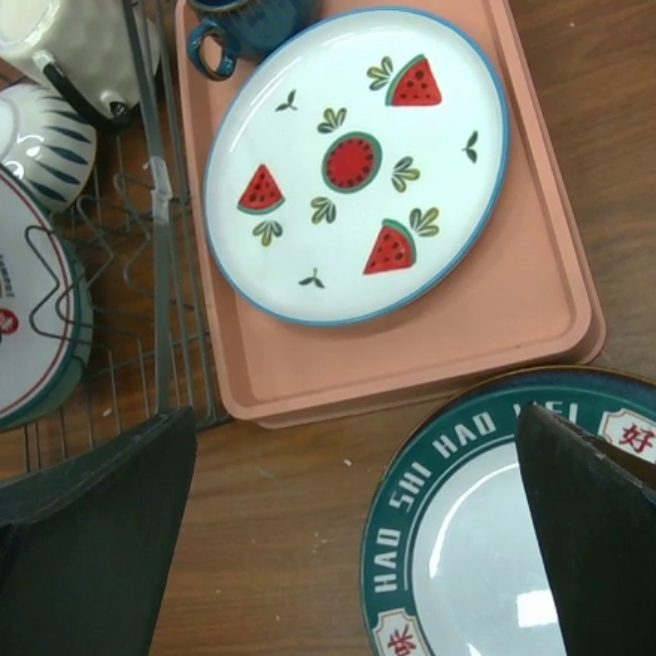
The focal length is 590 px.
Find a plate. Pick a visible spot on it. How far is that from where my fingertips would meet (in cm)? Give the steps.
Where the fingertips would meet: pixel (353, 418), depth ≈ 14.9 cm
Plate: pixel (355, 170), depth ≈ 36.8 cm
Ahead = object depth − fingertip depth = 36.8 − 14.9 = 21.9 cm
Right of the fingertips ≈ -0.1 cm
Down from the fingertips ≈ -12.9 cm
Total distance = √(ahead² + right² + down²) = √(21.9² + (-0.1)² + (-12.9)²) = 25.4 cm
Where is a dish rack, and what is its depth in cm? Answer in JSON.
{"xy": [127, 230], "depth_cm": 47.8}
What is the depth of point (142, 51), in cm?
35.7
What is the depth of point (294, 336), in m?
0.377
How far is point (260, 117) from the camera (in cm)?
40.2
